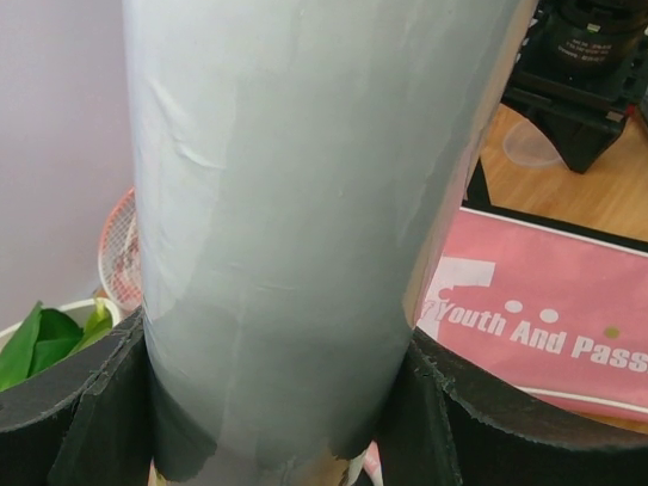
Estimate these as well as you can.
The range from the camera to pixel x=85, y=419 is 7.9 cm.
Pixel x=0, y=370 is at a depth of 8.6 cm.
As far as I can tell, pixel x=287, y=463 is 10.3 cm from the camera.
